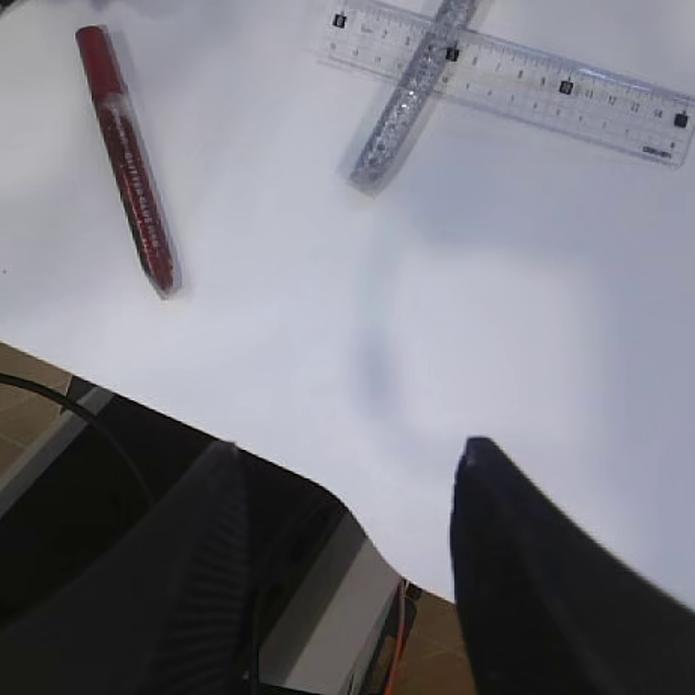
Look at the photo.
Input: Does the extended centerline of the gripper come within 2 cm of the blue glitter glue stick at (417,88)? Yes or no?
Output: no
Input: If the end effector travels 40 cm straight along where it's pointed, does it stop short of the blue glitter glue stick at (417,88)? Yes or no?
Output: no
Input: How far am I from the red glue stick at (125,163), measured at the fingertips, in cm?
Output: Around 26.3 cm to the red glue stick at (125,163).
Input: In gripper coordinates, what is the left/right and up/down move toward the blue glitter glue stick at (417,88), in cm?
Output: To center the blue glitter glue stick at (417,88) on the tool axis, the gripper moves 3.7 cm right and 2.6 cm up.
